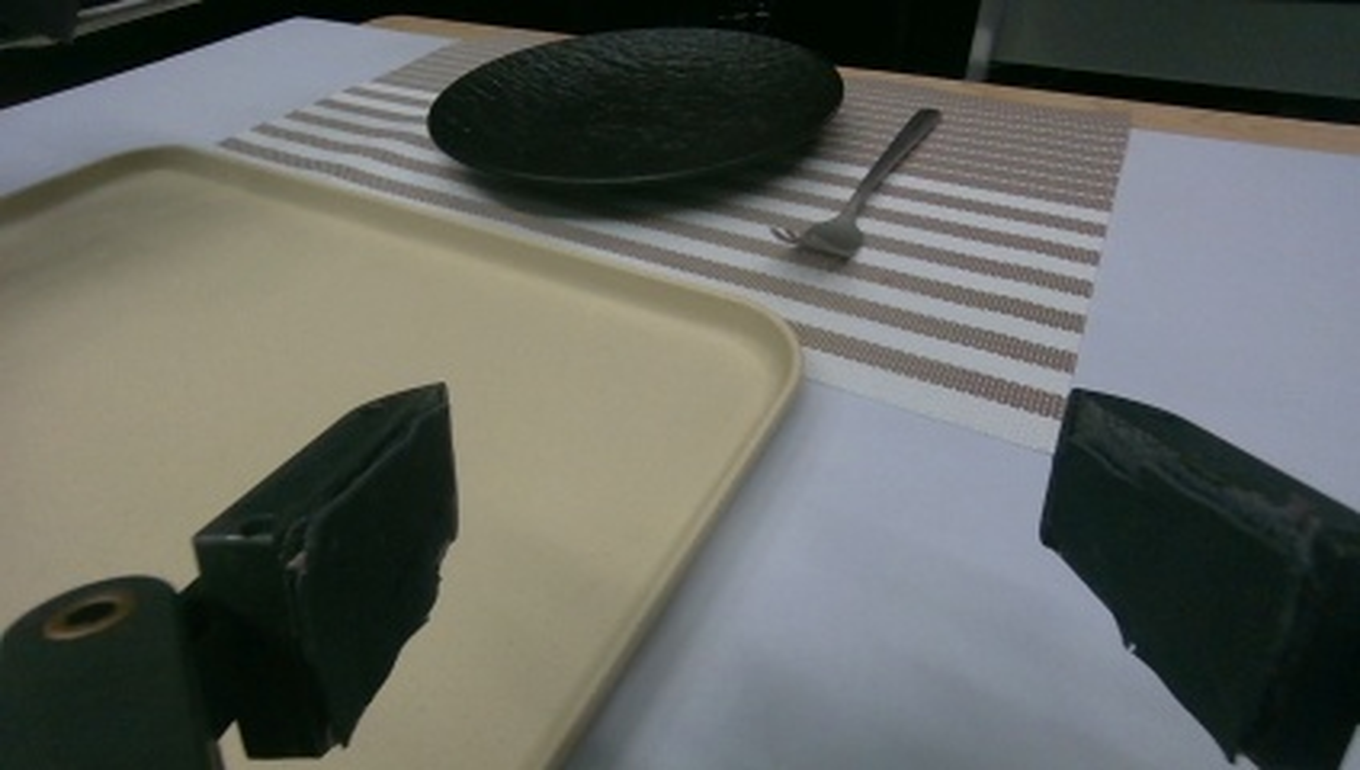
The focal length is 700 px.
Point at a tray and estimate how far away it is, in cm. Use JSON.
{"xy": [232, 296], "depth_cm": 27.1}
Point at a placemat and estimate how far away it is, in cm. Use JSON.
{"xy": [938, 322], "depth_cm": 23.8}
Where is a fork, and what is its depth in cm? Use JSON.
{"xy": [832, 235], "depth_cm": 27.6}
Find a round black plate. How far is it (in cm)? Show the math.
Pixel: (639, 104)
Edges: (427, 119), (840, 93)
Apparent span = sqrt((840 - 427)^2 + (119 - 93)^2) = 414 px
Real span: about 20.4 cm
Depth = focal length * real span / apparent span = 700 * 20.4 / 414 = 34.5 cm
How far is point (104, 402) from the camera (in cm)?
22.8
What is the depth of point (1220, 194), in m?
0.291
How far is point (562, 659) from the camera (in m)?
0.154
